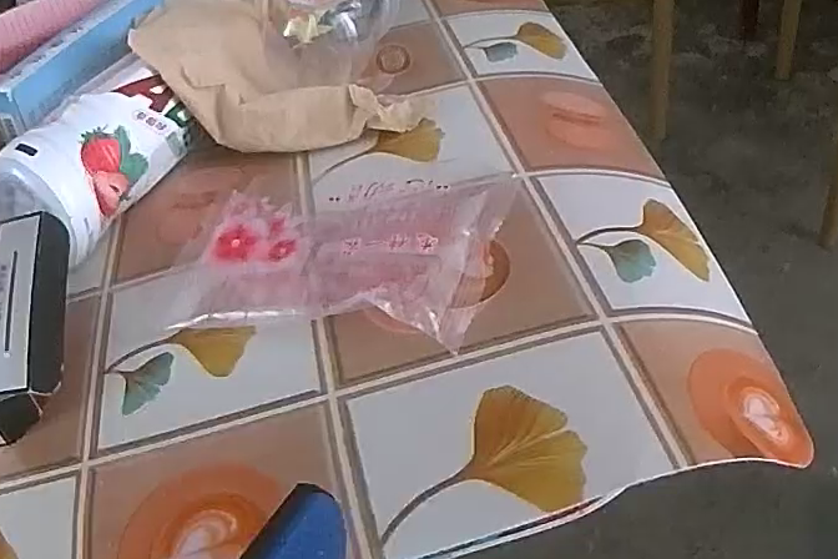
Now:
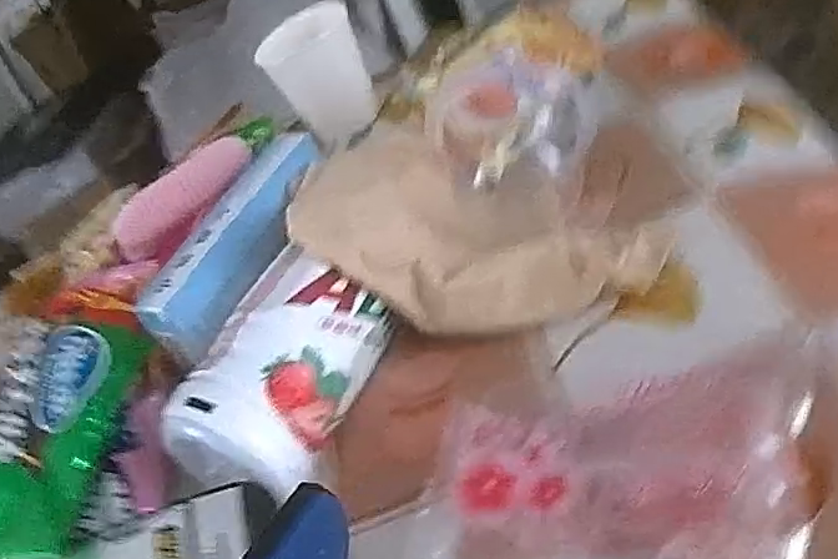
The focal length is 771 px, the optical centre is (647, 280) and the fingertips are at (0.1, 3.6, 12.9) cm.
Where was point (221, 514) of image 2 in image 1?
[21, 236]
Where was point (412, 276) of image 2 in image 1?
[216, 96]
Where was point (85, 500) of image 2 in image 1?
out of view
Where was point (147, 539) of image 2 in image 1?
out of view
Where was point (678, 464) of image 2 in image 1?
[388, 243]
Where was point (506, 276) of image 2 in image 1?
[292, 108]
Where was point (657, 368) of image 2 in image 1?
[393, 181]
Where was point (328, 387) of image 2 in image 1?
[130, 165]
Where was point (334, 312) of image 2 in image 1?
[148, 108]
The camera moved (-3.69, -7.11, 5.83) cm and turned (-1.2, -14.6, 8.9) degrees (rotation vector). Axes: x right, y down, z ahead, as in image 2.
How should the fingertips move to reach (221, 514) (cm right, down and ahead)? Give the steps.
Same point in image 1: (21, 236)
Lens distortion: too large to triangulate
Depth: about 23.1 cm
Right of the camera: about -14.9 cm
Down from the camera: about 8.2 cm
From the fingertips = (right, down, depth) - fingertips = (-14.9, 8.2, 23.1) - (0.1, 3.6, 12.9) = (-15.0, 4.6, 10.2) cm
Between the fingers? no
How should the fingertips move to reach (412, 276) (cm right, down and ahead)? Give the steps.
Same point in image 1: (216, 96)
Lens distortion: too large to triangulate
Depth: about 32.0 cm
Right of the camera: about -10.1 cm
Down from the camera: about -0.2 cm
From the fingertips = (right, down, depth) - fingertips = (-10.1, -0.2, 32.0) - (0.1, 3.6, 12.9) = (-10.2, -3.8, 19.1) cm
Between the fingers? no
